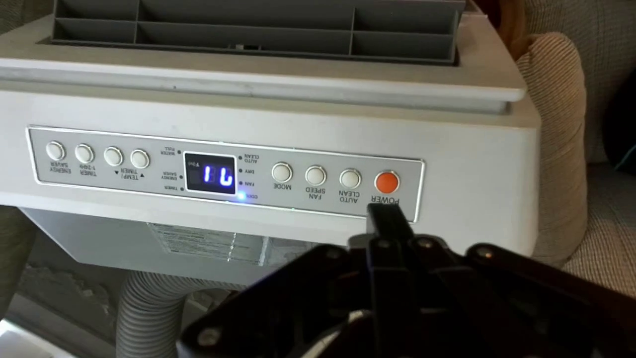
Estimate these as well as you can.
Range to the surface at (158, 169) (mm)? 285 millimetres
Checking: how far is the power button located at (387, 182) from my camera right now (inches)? 10.3 inches
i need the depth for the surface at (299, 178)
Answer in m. 0.271 metres
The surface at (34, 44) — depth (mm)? 303 millimetres
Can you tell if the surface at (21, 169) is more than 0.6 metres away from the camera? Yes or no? no
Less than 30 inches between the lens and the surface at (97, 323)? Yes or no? no
